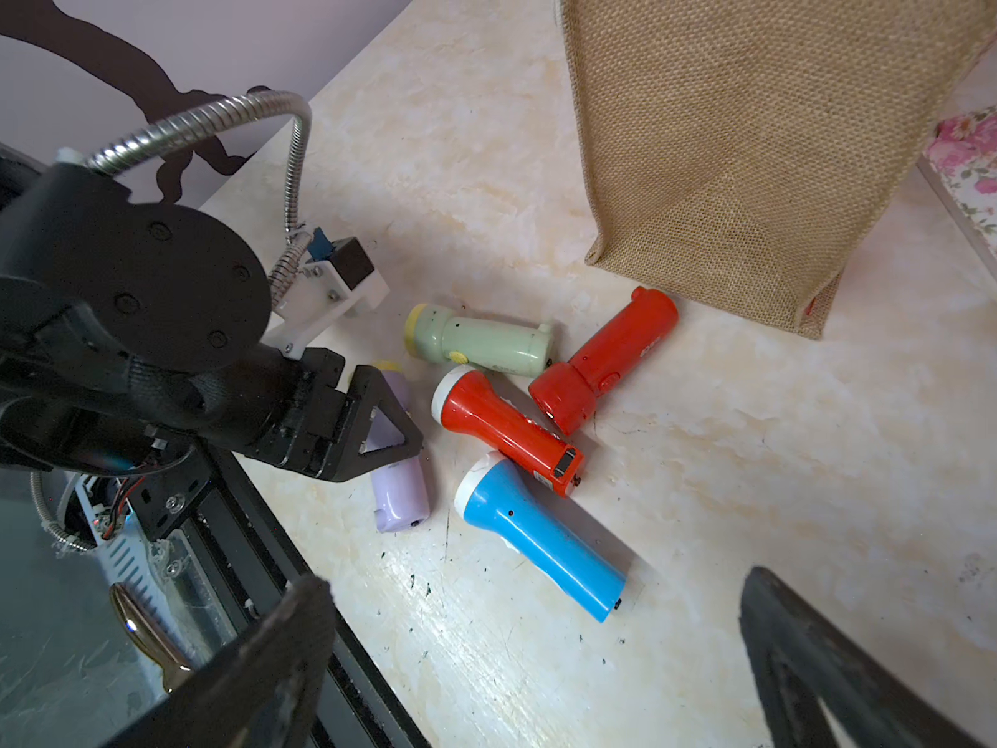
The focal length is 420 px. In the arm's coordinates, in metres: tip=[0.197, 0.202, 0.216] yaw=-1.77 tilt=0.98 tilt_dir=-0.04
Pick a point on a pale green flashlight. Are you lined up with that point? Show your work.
Pale green flashlight: at (511, 349)
Where the gripper would land if it went straight down: (606, 602)
Offset right in the picture ≈ -0.061 m
Offset up in the picture ≈ 0.161 m
Picture right, in the arm's axes = (cos(yaw), sin(yaw)) = (cos(-1.77), sin(-1.77)) = (-0.198, -0.980)
Picture up, in the arm's axes = (-sin(yaw), cos(yaw)) = (0.980, -0.198)
Move = offset right · picture right + offset up · picture up = -0.061 · (-0.198, -0.980) + 0.161 · (0.980, -0.198) = (0.170, 0.028) m
Target = tip + move = (0.197, 0.202) + (0.170, 0.028) = (0.367, 0.230) m
Distance to move = √(0.170² + 0.028²) = 0.172 m
Lined up (within 0.02 m)? 0.172 ≥ 0.02, so no
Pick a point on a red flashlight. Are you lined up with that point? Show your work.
Red flashlight: at (566, 391)
Where the gripper would land if it went straight down: (606, 602)
Offset right in the picture ≈ -0.019 m
Offset up in the picture ≈ 0.122 m
Picture right, in the arm's axes = (cos(yaw), sin(yaw)) = (cos(-1.77), sin(-1.77)) = (-0.198, -0.980)
Picture up, in the arm's axes = (-sin(yaw), cos(yaw)) = (0.980, -0.198)
Move = offset right · picture right + offset up · picture up = -0.019 · (-0.198, -0.980) + 0.122 · (0.980, -0.198) = (0.123, -0.006) m
Target = tip + move = (0.197, 0.202) + (0.123, -0.006) = (0.320, 0.196) m
Distance to move = √(0.123² + (-0.006)²) = 0.123 m
Lined up (within 0.02 m)? 0.123 ≥ 0.02, so no
